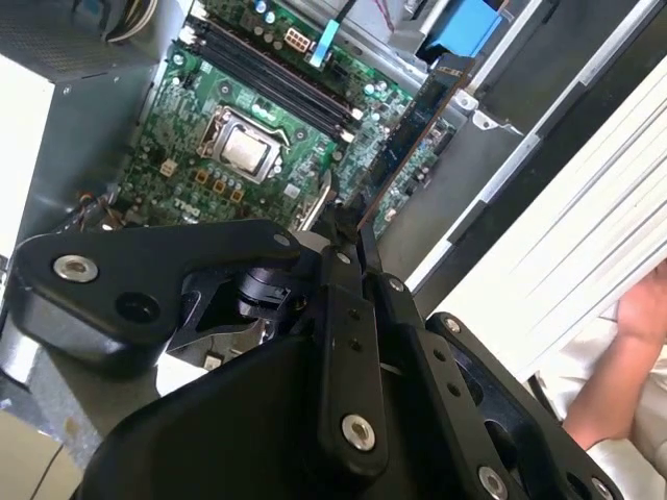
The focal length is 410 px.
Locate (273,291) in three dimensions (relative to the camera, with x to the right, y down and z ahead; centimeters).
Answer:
(-1.5, 1.1, 10.8)

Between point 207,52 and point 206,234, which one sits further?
point 207,52

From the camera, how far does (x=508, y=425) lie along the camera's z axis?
0.09m

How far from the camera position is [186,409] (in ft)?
0.20

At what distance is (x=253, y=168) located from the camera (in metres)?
0.39

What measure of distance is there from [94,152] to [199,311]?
0.959 ft

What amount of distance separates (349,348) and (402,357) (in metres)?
0.02

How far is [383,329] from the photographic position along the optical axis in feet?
0.35

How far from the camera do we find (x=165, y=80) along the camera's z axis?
1.161 ft

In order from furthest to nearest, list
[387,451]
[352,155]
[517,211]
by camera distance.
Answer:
[352,155] > [517,211] > [387,451]

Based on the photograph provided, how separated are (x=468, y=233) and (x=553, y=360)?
724 millimetres

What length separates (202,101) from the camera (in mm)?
362

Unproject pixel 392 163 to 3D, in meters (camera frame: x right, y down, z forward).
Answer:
(0.022, -0.031, 0.148)

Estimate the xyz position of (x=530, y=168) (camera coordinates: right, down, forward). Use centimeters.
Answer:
(11.1, -4.5, 23.0)

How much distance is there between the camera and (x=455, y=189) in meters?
0.32

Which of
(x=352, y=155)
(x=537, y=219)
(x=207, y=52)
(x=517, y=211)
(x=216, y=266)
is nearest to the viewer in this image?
(x=216, y=266)

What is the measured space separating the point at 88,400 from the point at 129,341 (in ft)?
0.03

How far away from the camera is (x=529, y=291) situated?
19.07 inches

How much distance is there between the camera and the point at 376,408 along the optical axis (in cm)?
6.9

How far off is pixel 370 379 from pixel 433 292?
20.4 cm

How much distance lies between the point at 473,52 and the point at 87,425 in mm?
226

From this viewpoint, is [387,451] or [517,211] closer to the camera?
[387,451]

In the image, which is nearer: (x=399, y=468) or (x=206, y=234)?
(x=399, y=468)
